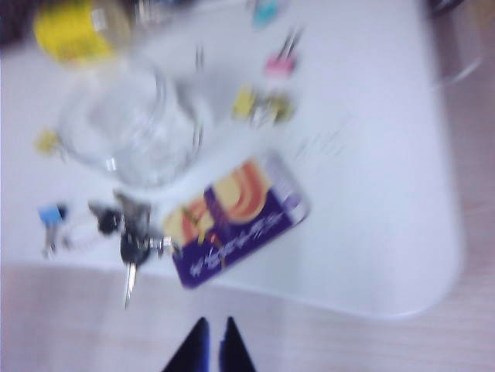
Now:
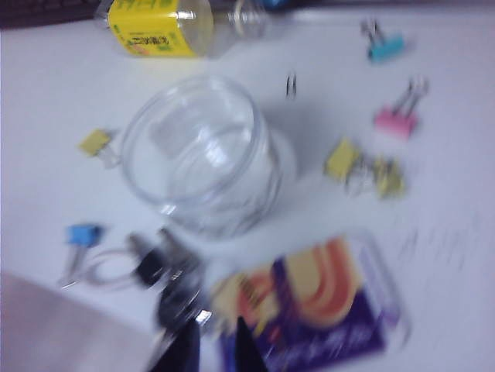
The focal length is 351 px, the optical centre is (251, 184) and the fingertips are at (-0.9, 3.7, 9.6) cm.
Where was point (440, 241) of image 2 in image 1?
[323, 140]
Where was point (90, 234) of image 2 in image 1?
[58, 211]
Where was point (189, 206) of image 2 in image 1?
[124, 159]
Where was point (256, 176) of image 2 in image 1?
[179, 131]
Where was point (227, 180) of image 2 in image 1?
[146, 128]
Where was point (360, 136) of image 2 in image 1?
[255, 83]
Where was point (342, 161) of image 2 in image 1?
[243, 103]
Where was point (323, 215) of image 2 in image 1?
[237, 147]
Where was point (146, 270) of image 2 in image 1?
[105, 222]
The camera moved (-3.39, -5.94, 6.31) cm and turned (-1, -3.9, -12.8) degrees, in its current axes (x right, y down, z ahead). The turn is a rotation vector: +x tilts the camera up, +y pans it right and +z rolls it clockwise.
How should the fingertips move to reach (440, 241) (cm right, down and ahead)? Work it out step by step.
In image 1: (323, 140)
Lens distortion: small
With the camera's turn undone = (323, 140) rotated by (1, 3.9, 12.8) degrees = (357, 153)
Disparity in y = 153 − 241 = -88 px
Pixels from centre = 153 − 184 = -31 px
Depth = (focal length × move down − pixels from centre × move ahead) ÷ disparity = (351 × (-5.94) − (-31) × 6.31) ÷ (-88) = (-2084.94 − (-195.61)) ÷ (-88) = -1889.33 ÷ (-88) = 21.5 cm
Right of the camera = (x − centre x) × depth ÷ focal length = (440 − 251) × 21.5 ÷ 351 = 11.6 cm
Down from the camera = (y − centre y) × depth ÷ focal length = (241 − 184) × 21.5 ÷ 351 = 3.5 cm
From the fingertips = (right, down, depth) − fingertips = (11.6, 3.5, 21.5) − (-0.9, 3.7, 9.6) = (12.5, -0.2, 11.9) cm
Between the fingers? no
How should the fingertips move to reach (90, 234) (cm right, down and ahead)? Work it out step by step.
In image 1: (58, 211)
Lens distortion: small
With the camera's turn undone = (58, 211) rotated by (1, 3.9, 12.8) degrees = (87, 165)
Disparity in y = 165 − 234 = -69 px
Pixels from centre = 165 − 184 = -19 px
Depth = (focal length × move down − pixels from centre × move ahead) ÷ disparity = (351 × (-5.94) − (-19) × 6.31) ÷ (-69) = (-2084.94 − (-119.89)) ÷ (-69) = -1965.05 ÷ (-69) = 28.5 cm
Right of the camera = (x − centre x) × depth ÷ focal length = (90 − 251) × 28.5 ÷ 351 = -13.1 cm
Down from the camera = (y − centre y) × depth ÷ focal length = (234 − 184) × 28.5 ÷ 351 = 4.1 cm
From the fingertips = (right, down, depth) − fingertips = (-13.1, 4.1, 28.5) − (-0.9, 3.7, 9.6) = (-12.2, 0.4, 18.9) cm
Between the fingers? no
